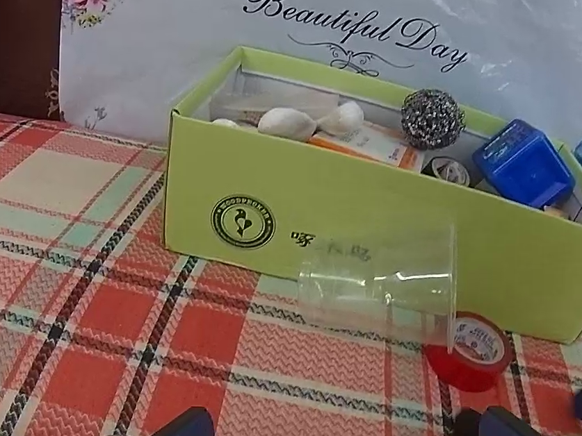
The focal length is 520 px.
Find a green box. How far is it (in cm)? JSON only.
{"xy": [532, 271], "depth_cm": 29.0}
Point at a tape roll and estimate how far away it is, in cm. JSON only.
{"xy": [478, 358], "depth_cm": 27.5}
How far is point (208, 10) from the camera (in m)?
0.342
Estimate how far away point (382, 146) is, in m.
0.318
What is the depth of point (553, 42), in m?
0.351
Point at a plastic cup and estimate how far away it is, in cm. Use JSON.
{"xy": [389, 286], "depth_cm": 29.4}
